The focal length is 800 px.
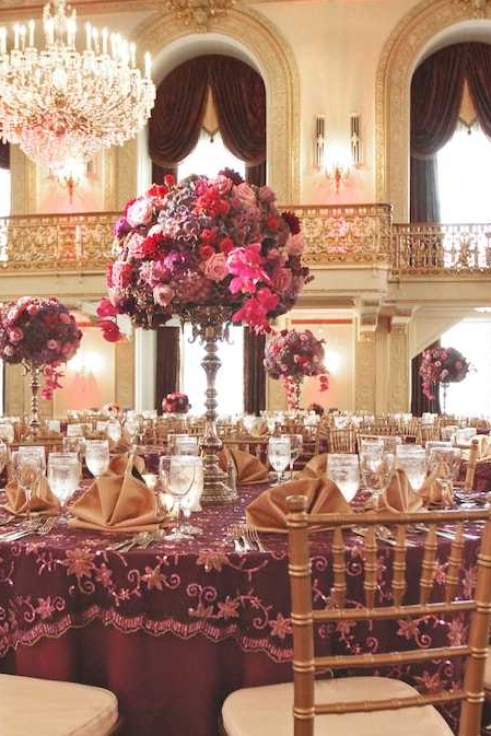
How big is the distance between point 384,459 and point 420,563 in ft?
1.34

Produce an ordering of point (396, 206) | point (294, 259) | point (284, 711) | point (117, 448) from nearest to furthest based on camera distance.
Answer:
point (284, 711), point (294, 259), point (117, 448), point (396, 206)

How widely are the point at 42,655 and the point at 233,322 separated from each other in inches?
50.3

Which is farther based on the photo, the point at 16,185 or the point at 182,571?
the point at 16,185

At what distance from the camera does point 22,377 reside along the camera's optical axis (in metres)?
13.2

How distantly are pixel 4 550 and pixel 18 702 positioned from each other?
37cm

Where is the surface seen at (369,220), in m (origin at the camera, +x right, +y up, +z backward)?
(1.81, 2.16, -12.08)

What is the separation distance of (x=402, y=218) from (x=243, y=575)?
1191 centimetres

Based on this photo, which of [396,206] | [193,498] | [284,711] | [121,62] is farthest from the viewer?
[396,206]

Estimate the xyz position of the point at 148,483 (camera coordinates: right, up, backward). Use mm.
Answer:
(-285, -340, -2318)

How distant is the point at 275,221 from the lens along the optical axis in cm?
269

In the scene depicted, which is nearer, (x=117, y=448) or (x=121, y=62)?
(x=117, y=448)

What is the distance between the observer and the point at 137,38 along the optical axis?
13479 mm

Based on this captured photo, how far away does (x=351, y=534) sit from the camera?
202 centimetres

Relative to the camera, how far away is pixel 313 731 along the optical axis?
1.42m

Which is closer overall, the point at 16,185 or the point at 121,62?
the point at 121,62

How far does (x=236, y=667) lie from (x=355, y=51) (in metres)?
12.8

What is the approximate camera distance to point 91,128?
8765mm

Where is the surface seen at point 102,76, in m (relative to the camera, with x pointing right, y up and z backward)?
(-1.50, 3.04, -8.52)

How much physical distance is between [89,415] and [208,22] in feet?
25.5

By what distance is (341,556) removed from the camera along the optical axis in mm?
1583

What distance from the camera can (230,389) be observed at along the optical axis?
48.8ft

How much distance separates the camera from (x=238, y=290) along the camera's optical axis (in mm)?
2474
